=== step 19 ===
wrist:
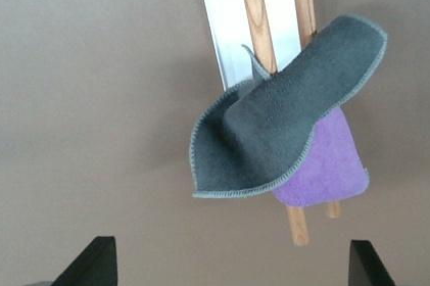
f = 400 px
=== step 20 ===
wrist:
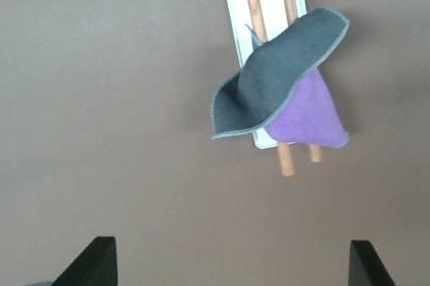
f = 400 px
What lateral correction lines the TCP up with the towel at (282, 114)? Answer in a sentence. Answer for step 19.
My estimate is 2.7 centimetres right.

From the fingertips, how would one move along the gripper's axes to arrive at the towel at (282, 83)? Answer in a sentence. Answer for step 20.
3.5 centimetres right, 7.0 centimetres up and 28.7 centimetres forward to get there.

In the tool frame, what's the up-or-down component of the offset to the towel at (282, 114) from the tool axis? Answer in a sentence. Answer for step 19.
That's 4.9 centimetres up, gripper frame.

